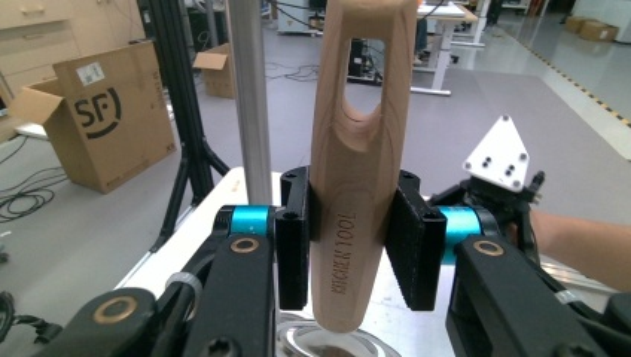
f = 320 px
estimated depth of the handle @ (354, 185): 0.088 m
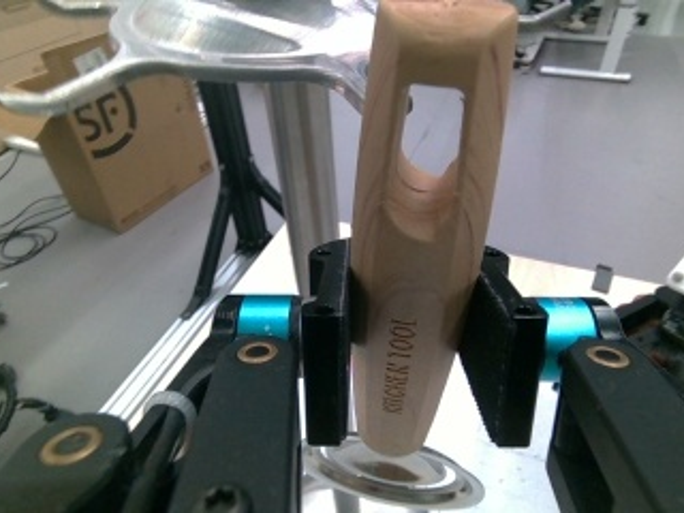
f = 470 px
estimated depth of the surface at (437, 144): 2.120 m
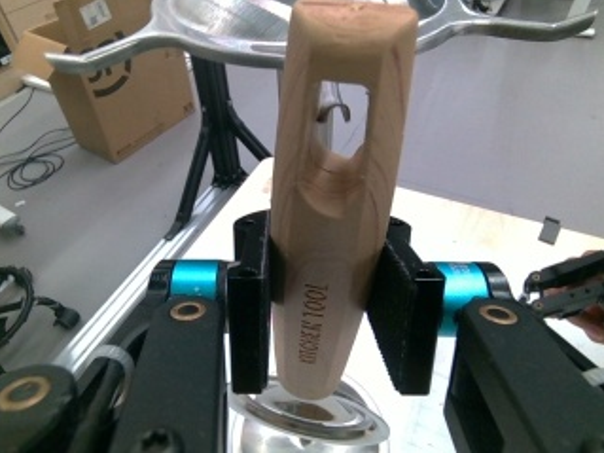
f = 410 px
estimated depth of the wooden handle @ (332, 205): 0.085 m
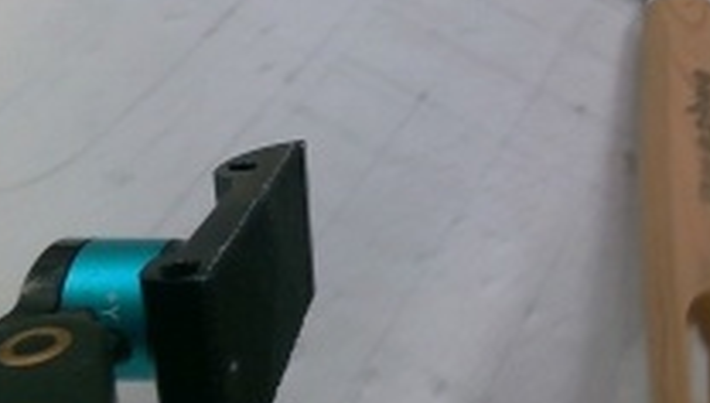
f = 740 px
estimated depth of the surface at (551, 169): 0.176 m
